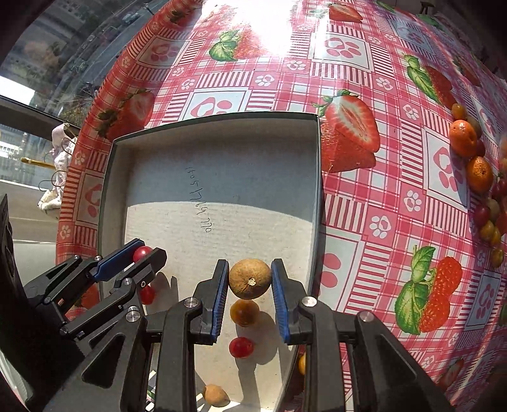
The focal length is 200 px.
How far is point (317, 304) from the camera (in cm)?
7.5
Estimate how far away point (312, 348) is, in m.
0.05
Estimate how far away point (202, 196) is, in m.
0.16
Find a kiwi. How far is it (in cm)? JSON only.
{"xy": [250, 275], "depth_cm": 10.5}
